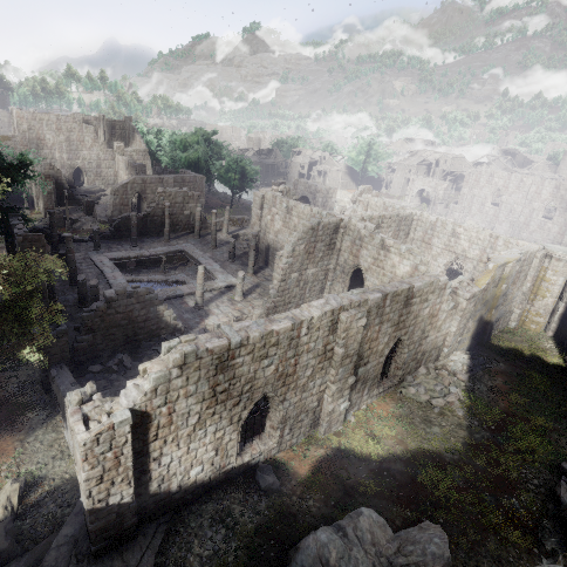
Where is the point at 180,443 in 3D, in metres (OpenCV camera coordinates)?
(-3.34, 5.13, 12.08)

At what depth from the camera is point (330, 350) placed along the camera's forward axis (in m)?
15.4

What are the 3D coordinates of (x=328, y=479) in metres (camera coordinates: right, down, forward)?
(1.72, 7.73, 15.25)

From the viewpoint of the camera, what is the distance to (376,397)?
20.0 m

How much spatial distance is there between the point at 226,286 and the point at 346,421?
1539 centimetres

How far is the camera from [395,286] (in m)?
17.4

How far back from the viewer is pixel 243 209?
6313 centimetres

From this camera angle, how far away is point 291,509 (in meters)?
14.1

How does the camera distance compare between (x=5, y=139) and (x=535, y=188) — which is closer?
(x=5, y=139)

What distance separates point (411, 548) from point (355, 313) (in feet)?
24.7

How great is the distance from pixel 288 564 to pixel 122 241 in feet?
107

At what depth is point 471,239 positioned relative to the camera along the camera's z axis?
1199 inches

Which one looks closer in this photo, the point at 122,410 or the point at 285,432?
the point at 122,410

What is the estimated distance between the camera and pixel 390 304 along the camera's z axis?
1704 cm

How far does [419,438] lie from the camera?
17814 mm

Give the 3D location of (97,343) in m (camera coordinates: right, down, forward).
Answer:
(-9.87, 3.17, 19.35)

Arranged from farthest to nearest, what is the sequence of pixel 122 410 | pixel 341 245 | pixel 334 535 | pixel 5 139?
pixel 5 139 → pixel 341 245 → pixel 334 535 → pixel 122 410

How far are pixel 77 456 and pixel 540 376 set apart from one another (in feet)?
77.4

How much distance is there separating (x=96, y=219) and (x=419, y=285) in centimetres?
4238

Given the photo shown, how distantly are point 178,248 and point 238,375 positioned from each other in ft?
84.6

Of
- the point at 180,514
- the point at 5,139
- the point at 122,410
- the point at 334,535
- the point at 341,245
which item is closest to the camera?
the point at 122,410

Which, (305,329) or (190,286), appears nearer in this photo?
(305,329)

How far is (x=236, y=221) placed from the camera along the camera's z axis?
45.8 m
